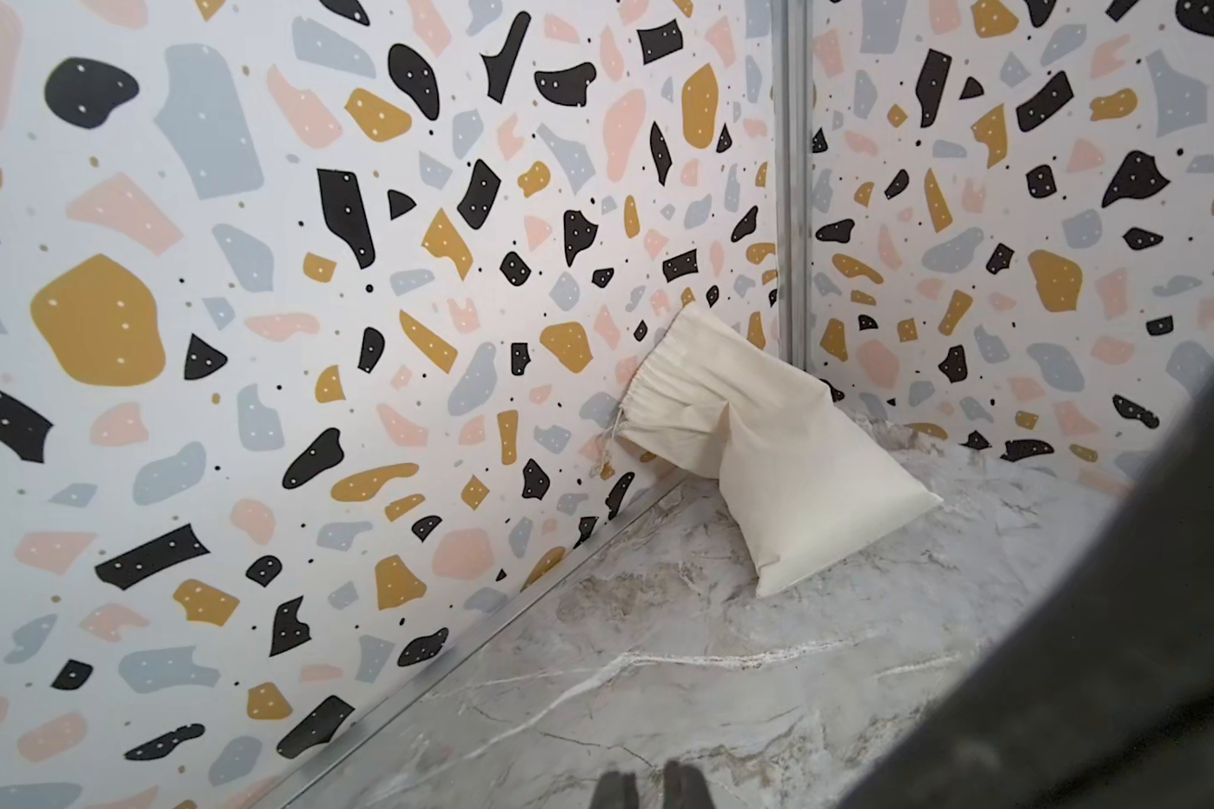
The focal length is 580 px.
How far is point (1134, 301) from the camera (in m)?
0.527
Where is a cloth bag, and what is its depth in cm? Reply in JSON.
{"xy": [724, 409], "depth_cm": 58.6}
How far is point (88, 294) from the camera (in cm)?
30.7
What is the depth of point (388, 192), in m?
0.395
